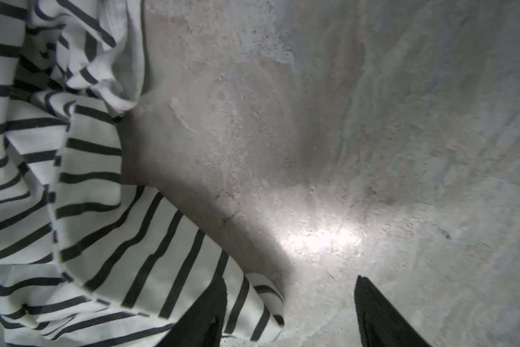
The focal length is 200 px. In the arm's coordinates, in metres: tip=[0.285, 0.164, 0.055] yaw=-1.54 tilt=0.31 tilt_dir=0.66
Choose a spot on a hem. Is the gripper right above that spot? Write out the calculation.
Hem: pixel (262, 310)
Where the gripper would land: (300, 234)
Offset right in the image ~ -0.022 m
Offset up in the image ~ -0.040 m
Image right, in the arm's axes = (cos(yaw), sin(yaw)) = (cos(-1.54), sin(-1.54)) = (0.031, -1.000)
Image up, in the arm's axes = (-sin(yaw), cos(yaw)) = (1.000, 0.031)
Move = offset right * image right + offset up * image up = -0.022 * (0.031, -1.000) + (-0.040) * (1.000, 0.031) = (-0.041, 0.021) m
Target = tip + move = (0.285, 0.164) + (-0.041, 0.021) = (0.244, 0.185) m
Distance to move = sqrt((-0.041)**2 + 0.021**2) = 0.046 m
Lined up (within 0.02 m)? 0.046 >= 0.02, so no
